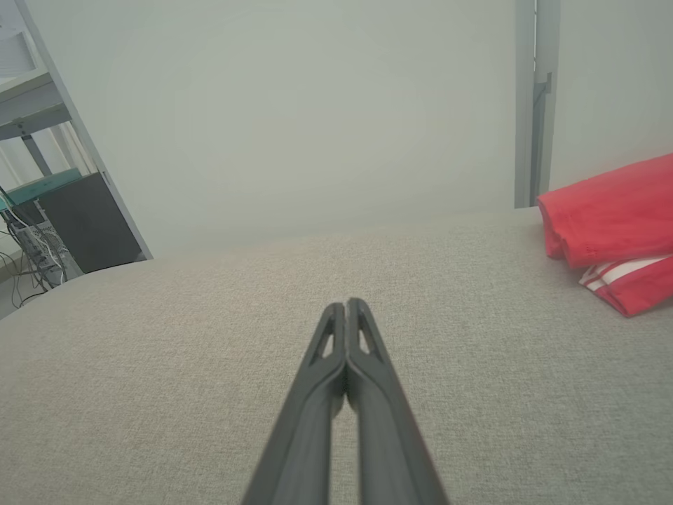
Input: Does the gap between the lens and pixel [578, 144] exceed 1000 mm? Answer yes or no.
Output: No
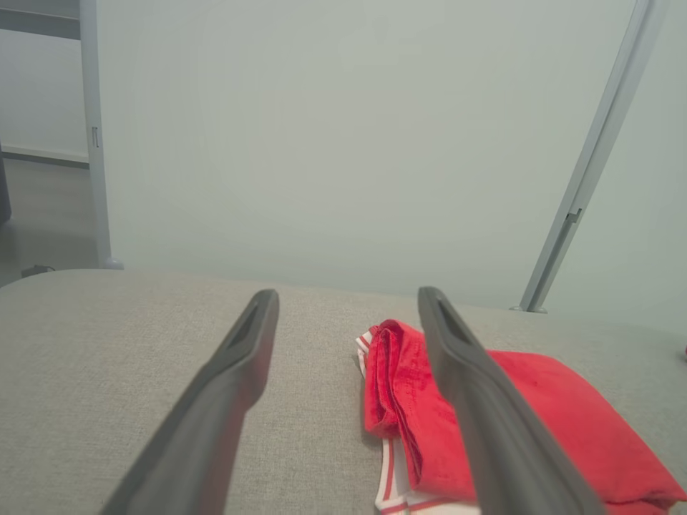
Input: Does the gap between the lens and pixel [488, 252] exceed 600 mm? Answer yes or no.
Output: Yes
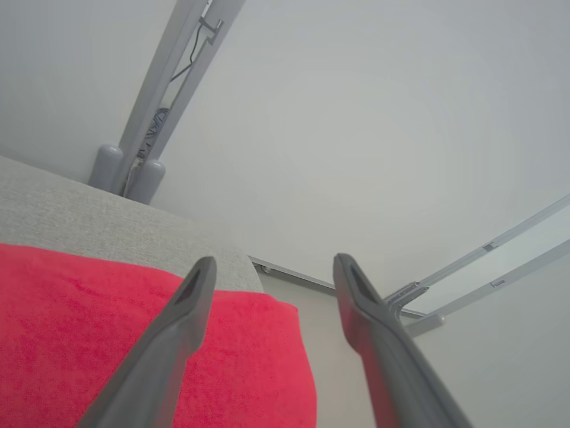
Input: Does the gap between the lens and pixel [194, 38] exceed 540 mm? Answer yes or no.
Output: No
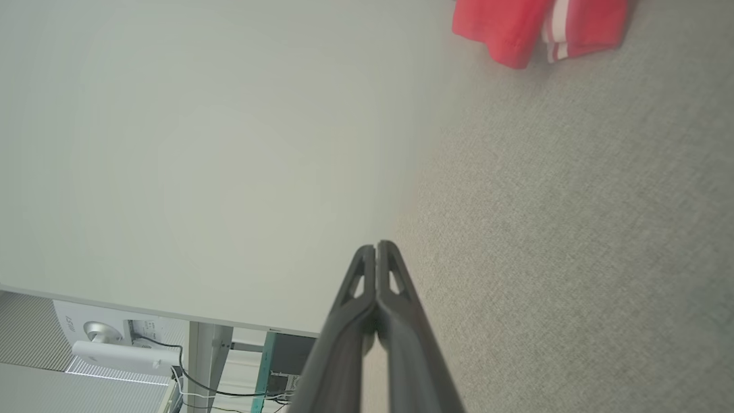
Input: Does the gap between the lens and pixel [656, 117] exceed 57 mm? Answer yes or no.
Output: Yes
